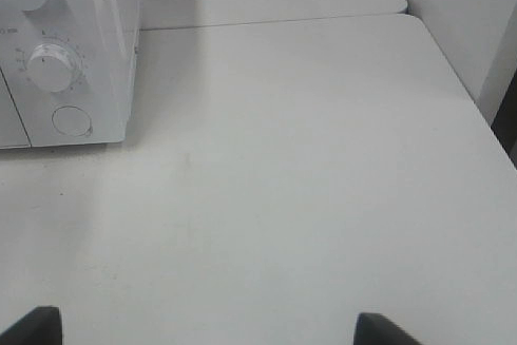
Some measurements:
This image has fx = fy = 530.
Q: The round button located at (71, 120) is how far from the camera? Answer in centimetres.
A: 49.6 centimetres
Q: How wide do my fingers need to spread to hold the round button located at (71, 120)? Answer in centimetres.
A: 3.5 centimetres
